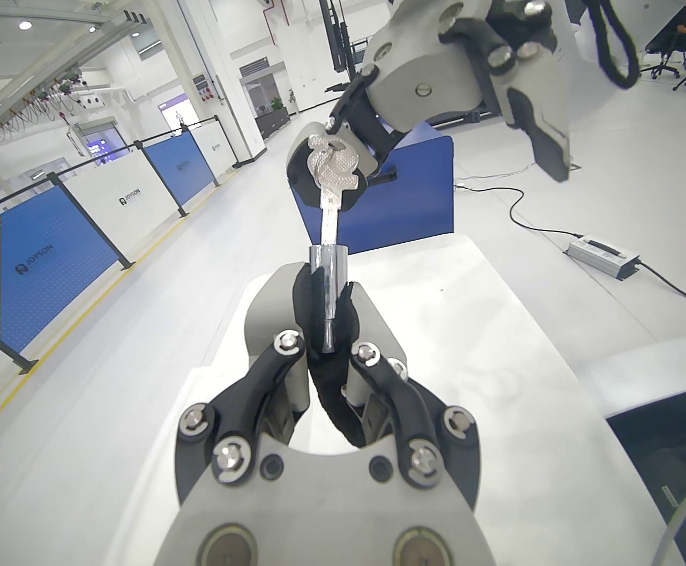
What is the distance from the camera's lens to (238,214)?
3.219 metres

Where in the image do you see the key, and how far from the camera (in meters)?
[332, 165], 0.137 meters

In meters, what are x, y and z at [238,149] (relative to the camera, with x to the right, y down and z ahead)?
(-1.947, -2.992, 5.469)

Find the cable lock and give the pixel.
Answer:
(330,268)

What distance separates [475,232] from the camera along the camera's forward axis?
166.1 cm

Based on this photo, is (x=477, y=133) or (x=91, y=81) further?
(x=91, y=81)

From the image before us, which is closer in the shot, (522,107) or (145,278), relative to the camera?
(522,107)

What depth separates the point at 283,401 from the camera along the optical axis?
0.264 feet

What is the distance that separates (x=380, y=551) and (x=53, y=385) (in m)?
2.630

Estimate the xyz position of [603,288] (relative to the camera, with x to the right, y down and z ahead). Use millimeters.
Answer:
(1238, 1, 1075)

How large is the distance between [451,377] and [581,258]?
1.411 m

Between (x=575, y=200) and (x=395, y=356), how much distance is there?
2.313 meters

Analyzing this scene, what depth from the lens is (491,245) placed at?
4.975ft

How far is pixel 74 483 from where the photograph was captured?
1.057 metres

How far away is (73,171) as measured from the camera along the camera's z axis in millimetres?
2745

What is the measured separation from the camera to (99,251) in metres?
2.645

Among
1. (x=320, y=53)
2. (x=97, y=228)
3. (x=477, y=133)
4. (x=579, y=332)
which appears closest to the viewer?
(x=579, y=332)

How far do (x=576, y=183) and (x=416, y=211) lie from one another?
200.3 cm

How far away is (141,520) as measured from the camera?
11.72 inches
